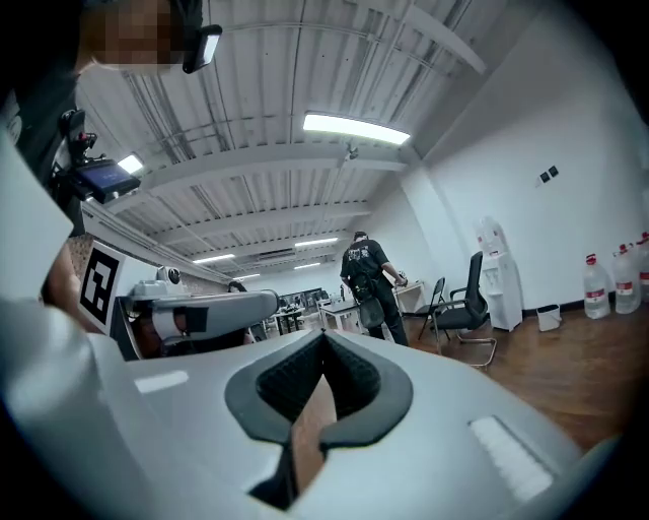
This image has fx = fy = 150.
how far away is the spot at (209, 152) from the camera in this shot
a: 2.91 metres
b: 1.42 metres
b: 1.42 metres
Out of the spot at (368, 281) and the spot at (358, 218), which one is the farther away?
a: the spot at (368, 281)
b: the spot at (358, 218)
b: the spot at (358, 218)
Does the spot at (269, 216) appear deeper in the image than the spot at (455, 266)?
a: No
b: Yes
b: Yes
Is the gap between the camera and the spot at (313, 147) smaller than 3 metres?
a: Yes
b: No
a: Yes
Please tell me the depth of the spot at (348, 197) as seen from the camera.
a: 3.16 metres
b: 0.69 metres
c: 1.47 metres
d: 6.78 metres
a: 3.16 metres
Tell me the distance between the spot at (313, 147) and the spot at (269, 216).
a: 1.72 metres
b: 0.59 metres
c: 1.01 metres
a: 1.72 metres
